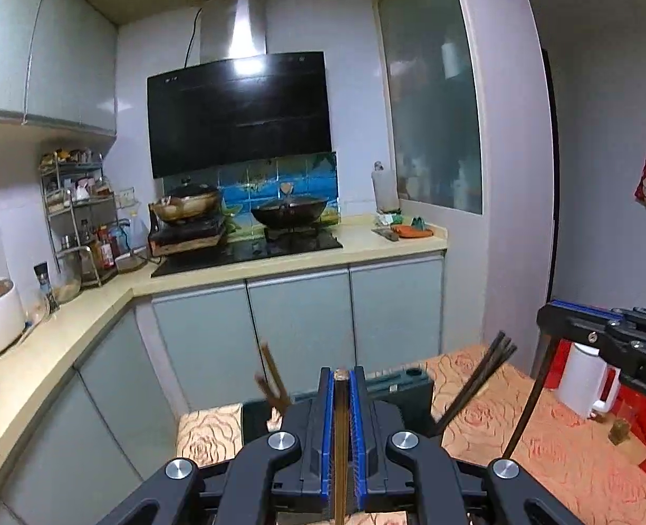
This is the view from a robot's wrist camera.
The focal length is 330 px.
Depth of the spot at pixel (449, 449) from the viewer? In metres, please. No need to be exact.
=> It's roughly 0.39 metres from the lens.
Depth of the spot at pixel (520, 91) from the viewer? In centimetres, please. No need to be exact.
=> Roughly 80 centimetres.
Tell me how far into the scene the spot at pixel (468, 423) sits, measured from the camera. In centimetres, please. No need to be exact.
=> 44 centimetres, roughly.
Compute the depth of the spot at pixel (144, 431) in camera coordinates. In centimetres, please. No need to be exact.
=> It's roughly 88 centimetres from the lens.
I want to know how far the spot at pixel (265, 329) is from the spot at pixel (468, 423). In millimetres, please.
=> approx 851 millimetres
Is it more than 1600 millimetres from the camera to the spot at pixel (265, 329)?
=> no
